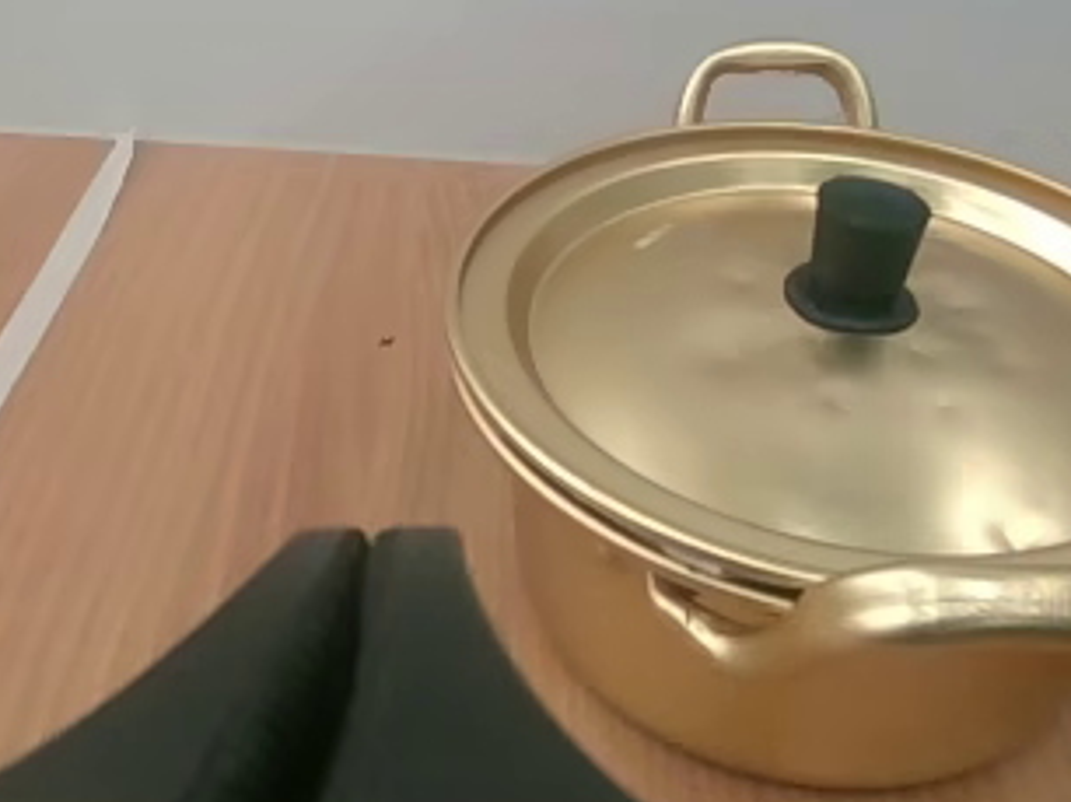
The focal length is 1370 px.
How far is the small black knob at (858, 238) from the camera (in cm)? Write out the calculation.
Real size ≈ 3.2 cm
Edges: (846, 332), (867, 179)
Size in pixels = sqrt((867 - 846)^2 + (332 - 179)^2) = 154 px
Depth = focal length * real size / size in pixels = 1370 * 3.2 / 154 = 28.5 cm
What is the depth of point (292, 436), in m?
0.363
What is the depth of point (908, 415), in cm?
26.2
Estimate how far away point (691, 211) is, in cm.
33.6
